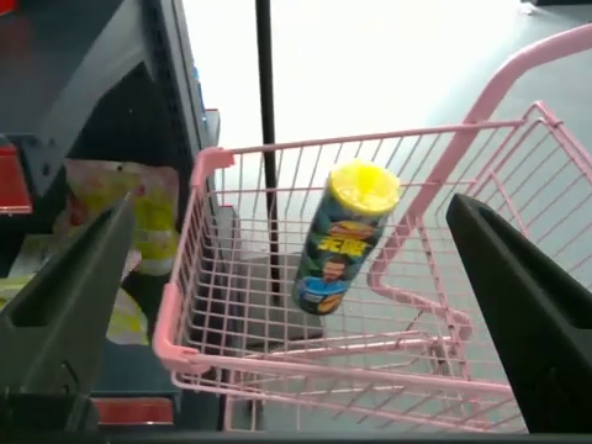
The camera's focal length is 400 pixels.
Q: Report the point-to-point distance between the green can near (x=341, y=241) and point (x=21, y=376). No need to be exact. Spell it out.
A: three hundred seventy millimetres
Q: Measure point (x=355, y=201) to point (x=156, y=21), straight line. No need to be exact. Spell it out.
A: two hundred ninety-seven millimetres
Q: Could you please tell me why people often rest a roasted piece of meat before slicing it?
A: Resting helps the meat keep more of its juices when it is cut.
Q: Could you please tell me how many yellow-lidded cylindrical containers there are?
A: There is one yellow-lidded cylindrical container.
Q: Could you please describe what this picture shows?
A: A gripper's two dark fingers are positioned over a pink wire shopping cart that holds a dark cylindrical container with a yellow lid, with dark shelving and colorful packages to the left.
Q: For this image, determine the depth of point (x=333, y=233). No need to be exact. Spell it out.
A: four hundred eight millimetres
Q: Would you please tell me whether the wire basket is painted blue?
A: No, the wire basket is pink.
